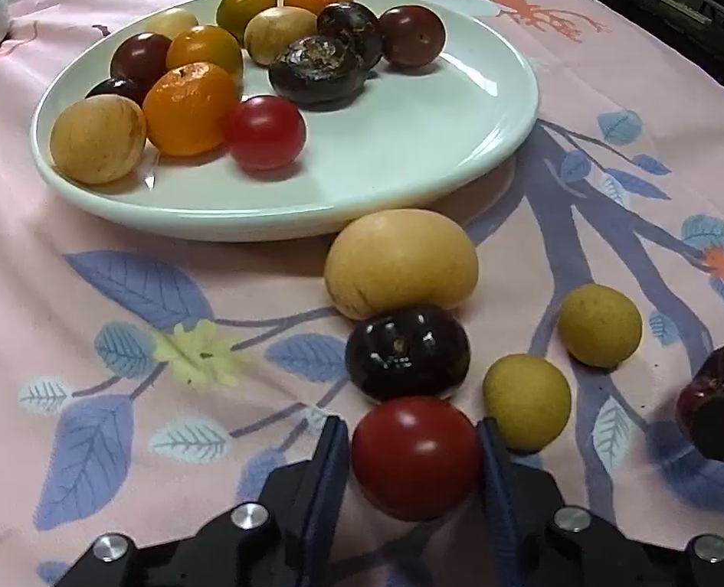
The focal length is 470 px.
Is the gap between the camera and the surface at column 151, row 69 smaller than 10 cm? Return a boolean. False
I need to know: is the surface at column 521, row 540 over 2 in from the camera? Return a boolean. True
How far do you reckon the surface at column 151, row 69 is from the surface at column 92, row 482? Roughly 19.6 cm
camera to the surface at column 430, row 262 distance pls Roughly 13.1 cm
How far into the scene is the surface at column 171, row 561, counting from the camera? Roughly 7.0 cm
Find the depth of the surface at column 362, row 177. Roughly 19.2 cm
